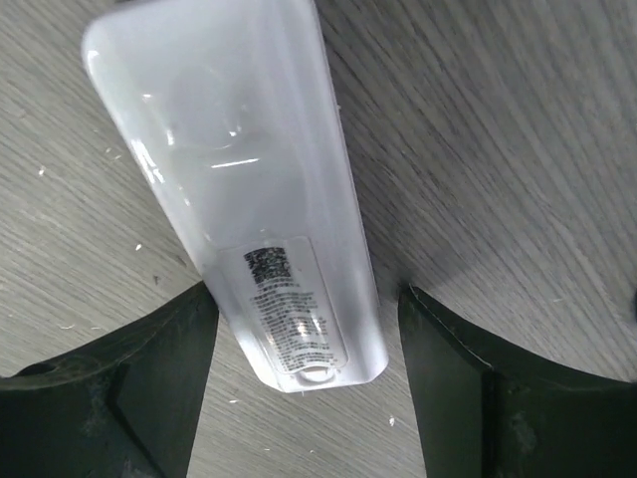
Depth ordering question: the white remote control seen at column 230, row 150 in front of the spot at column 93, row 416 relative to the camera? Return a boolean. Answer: false
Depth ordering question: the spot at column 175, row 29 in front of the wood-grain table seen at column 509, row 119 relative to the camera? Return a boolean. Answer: true
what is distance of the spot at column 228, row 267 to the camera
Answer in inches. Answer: 4.6in
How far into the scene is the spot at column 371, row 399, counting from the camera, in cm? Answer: 19.6cm
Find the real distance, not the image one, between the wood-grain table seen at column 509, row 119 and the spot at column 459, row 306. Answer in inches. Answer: 2.8in
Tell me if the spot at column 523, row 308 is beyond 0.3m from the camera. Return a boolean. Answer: false
